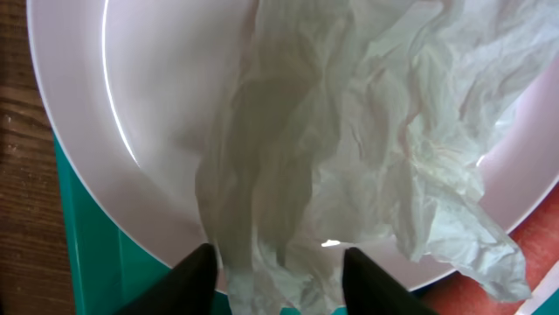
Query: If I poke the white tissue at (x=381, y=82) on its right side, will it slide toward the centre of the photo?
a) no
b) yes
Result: b)
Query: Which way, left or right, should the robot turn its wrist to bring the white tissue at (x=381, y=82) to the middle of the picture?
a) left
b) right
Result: b)
